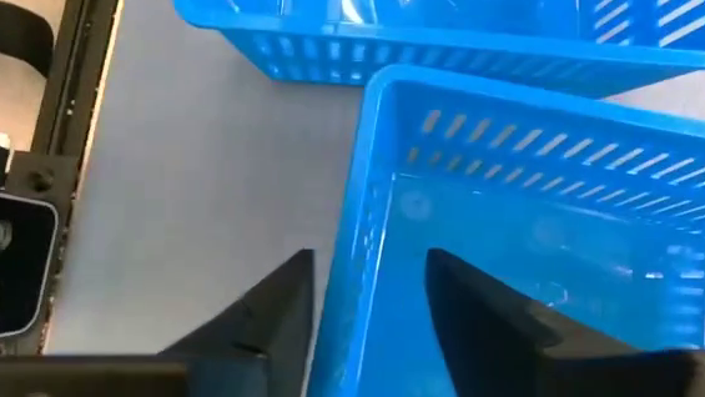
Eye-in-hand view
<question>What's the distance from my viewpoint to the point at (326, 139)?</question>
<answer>16.5 cm</answer>
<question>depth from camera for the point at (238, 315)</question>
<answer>7.4 cm</answer>
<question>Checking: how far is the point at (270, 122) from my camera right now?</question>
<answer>16.5 cm</answer>
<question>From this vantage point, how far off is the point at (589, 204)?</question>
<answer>14.8 cm</answer>
